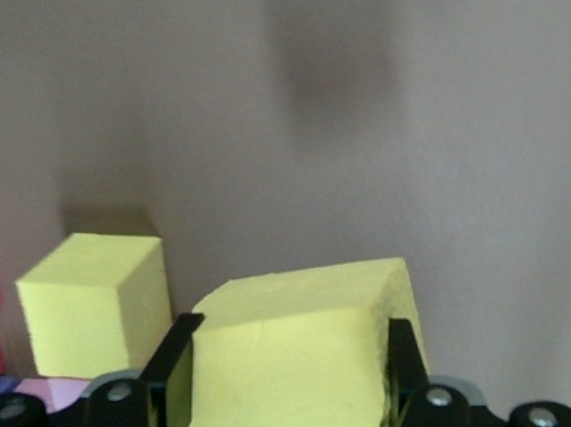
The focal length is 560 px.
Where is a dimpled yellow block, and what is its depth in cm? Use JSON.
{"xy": [94, 298], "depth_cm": 30.6}
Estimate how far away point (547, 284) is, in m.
0.333
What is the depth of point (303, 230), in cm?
34.3
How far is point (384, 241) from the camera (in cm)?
33.8
